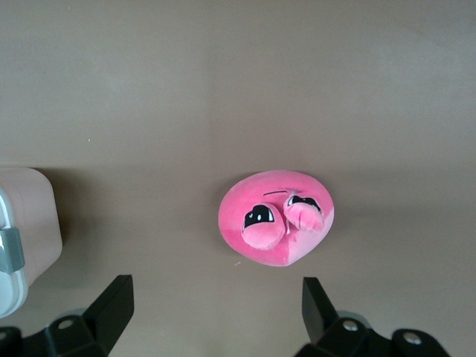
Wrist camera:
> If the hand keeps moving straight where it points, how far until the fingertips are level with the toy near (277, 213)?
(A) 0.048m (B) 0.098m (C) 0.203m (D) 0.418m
C
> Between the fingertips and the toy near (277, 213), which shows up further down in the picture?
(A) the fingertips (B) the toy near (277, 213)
A
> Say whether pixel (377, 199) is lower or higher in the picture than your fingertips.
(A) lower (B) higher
B
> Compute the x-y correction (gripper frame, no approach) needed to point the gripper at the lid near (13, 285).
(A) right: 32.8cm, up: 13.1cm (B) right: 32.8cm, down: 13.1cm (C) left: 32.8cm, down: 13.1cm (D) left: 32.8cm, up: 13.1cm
C
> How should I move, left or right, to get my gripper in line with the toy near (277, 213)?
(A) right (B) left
A
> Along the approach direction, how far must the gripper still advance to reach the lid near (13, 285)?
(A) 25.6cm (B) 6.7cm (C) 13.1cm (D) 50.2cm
A
